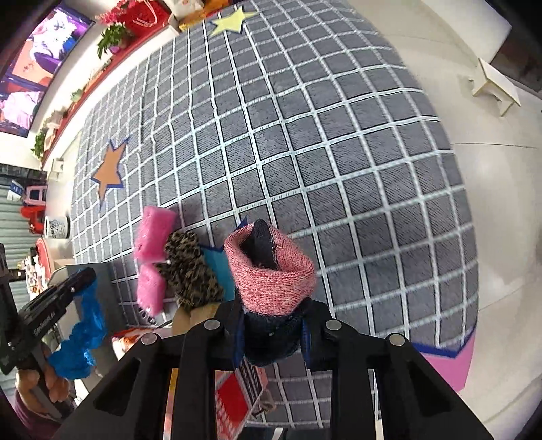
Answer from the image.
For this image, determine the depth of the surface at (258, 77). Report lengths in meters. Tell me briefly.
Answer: The surface at (258, 77) sits about 0.216 meters away.
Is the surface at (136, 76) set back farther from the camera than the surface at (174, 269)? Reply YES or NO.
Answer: YES
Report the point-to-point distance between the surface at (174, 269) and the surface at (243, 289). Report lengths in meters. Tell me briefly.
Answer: 0.163 meters
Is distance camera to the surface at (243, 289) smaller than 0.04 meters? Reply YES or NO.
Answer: NO
